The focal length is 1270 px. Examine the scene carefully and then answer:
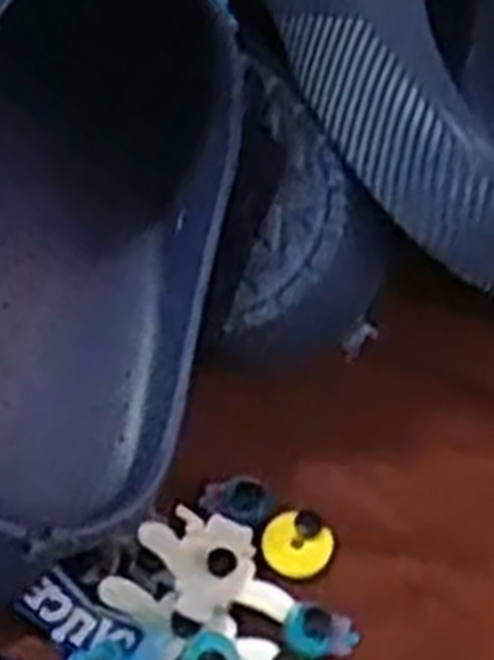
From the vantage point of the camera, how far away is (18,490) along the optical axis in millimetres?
369

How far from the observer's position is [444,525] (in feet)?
1.532

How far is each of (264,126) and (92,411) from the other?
12.0 cm

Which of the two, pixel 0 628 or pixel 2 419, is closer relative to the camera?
pixel 2 419

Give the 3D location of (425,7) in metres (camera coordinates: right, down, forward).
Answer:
(0.060, -0.108, 0.418)

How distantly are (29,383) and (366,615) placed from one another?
0.500 feet

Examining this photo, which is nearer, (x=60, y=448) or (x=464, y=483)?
(x=60, y=448)

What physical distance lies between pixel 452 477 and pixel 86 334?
16.0 centimetres

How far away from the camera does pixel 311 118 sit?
42.3 cm

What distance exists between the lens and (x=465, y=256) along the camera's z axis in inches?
15.82

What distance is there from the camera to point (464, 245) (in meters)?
0.400

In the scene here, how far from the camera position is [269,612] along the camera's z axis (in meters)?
0.438

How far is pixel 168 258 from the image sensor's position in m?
0.410

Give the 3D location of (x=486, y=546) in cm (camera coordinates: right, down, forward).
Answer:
(8.8, 7.9, 46.6)

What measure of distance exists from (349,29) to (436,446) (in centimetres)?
16.4

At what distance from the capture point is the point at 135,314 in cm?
40.2

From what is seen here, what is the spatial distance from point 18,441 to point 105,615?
8.8 centimetres

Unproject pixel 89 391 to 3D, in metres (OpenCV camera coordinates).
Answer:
(-0.048, 0.019, 0.392)

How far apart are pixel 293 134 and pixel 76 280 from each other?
0.291 feet

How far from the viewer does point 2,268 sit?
1.284 ft
